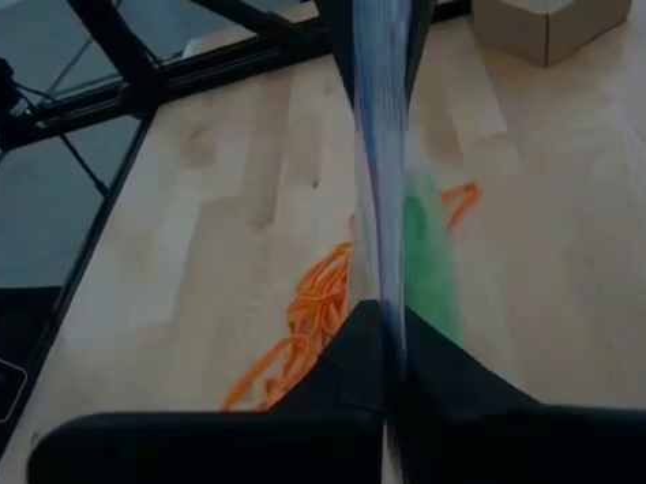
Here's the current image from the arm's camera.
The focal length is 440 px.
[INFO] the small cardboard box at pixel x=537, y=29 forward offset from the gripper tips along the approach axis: 0.346 m
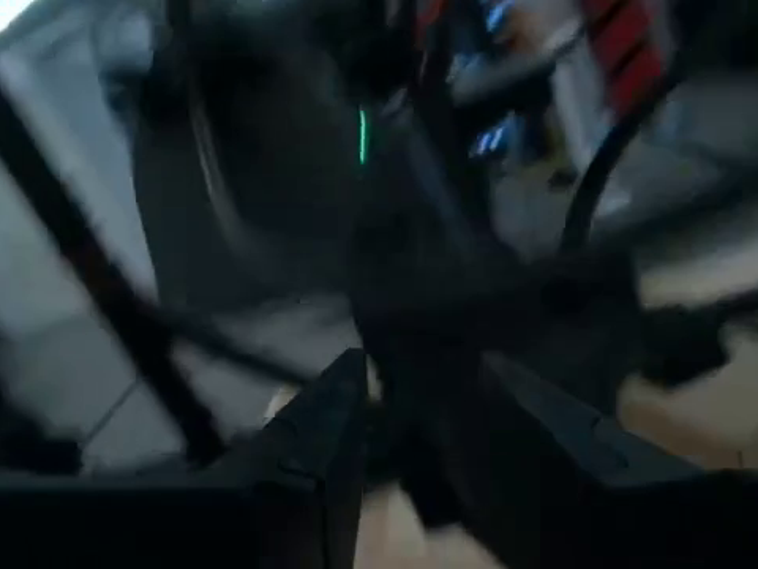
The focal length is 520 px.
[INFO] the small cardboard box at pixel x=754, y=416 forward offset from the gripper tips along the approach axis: 0.193 m
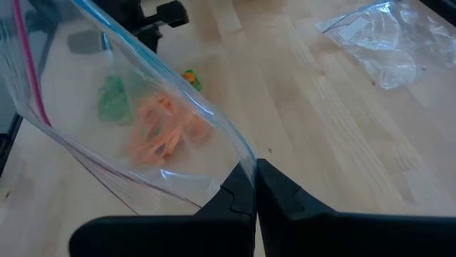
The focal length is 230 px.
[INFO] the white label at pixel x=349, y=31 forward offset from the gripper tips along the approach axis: 0.305 m
